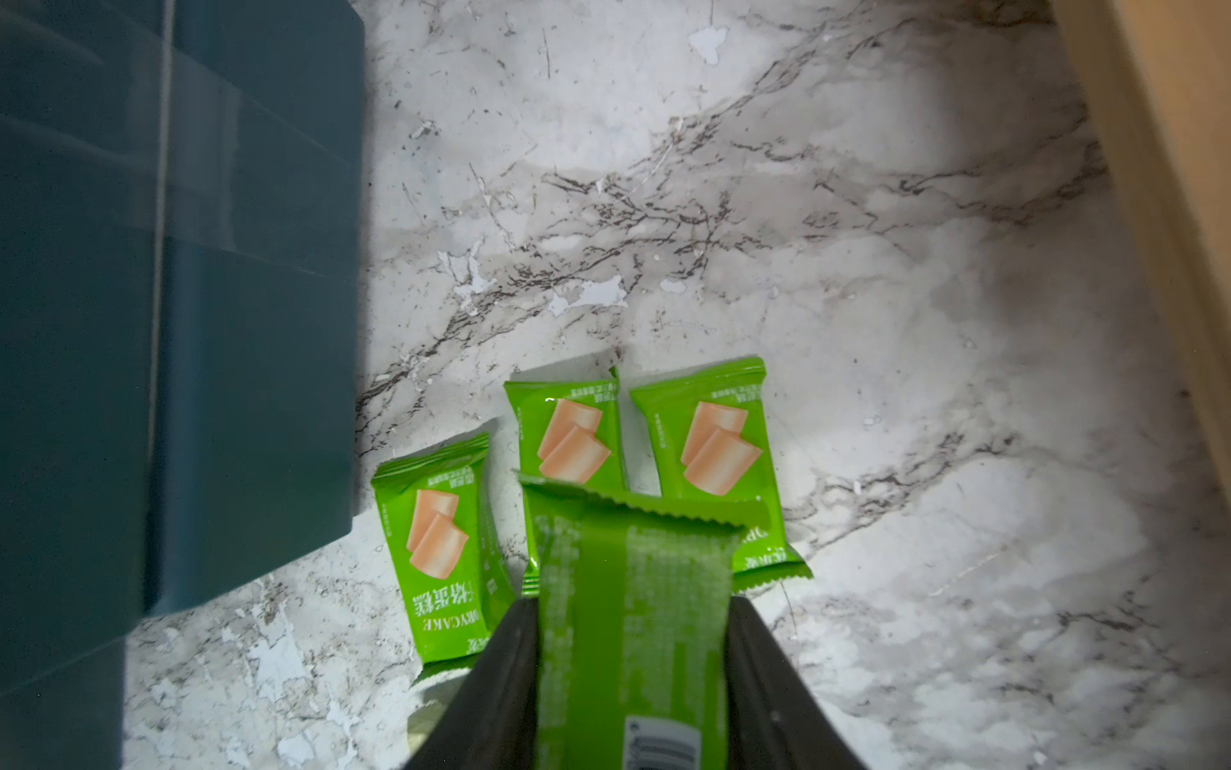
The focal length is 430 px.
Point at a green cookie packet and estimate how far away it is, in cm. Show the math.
Position in the image: (566, 412)
Endpoints: (518, 440), (619, 432)
Apparent span = sqrt((619 - 518)^2 + (440 - 432)^2) = 101 px
Real span ≈ 4.0 cm
Distance = focal length * real span / apparent span = 430 * 4.0 / 101 = 17.0 cm
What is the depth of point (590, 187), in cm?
18.2
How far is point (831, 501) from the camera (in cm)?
17.2
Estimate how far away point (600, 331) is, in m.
0.181
